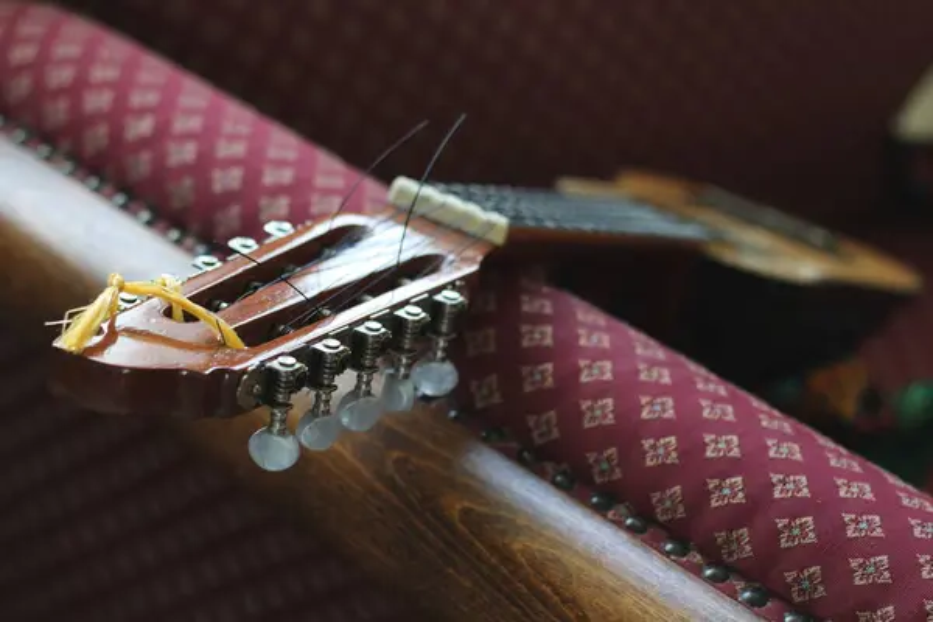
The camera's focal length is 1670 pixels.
A grasp on the charango headstock at x=290, y=325 requires a jaw opening of about 2.4 inches.
The camera is separated from the fretboard at x=574, y=212 by 25.1 inches.
In this photo, of the wooden instrument body at x=759, y=240 and the tuning peg at x=279, y=403, the more distant one is the wooden instrument body.
